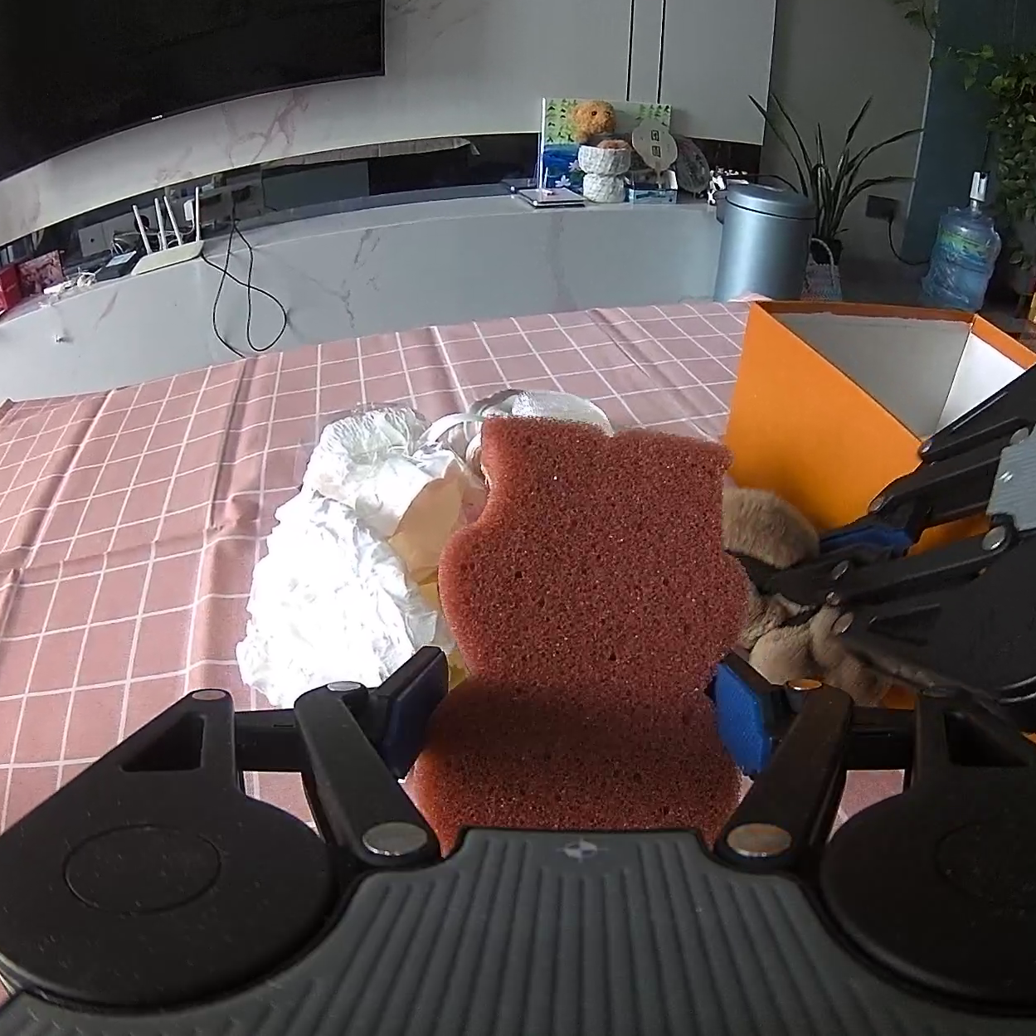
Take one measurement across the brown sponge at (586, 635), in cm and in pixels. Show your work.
Actual size: about 6.3 cm
Endpoints: (452, 630), (734, 641)
Size in the image = sqrt((734 - 452)^2 + (641 - 630)^2) = 282 px
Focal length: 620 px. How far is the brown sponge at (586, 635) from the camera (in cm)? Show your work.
Depth = focal length * actual size / size in the image = 620 * 6.3 / 282 = 13.9 cm
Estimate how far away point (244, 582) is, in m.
0.317
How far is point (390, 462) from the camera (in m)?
0.293
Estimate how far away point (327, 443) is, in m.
0.321
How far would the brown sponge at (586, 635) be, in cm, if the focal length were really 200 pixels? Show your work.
Depth = focal length * actual size / size in the image = 200 * 6.3 / 282 = 4.5 cm
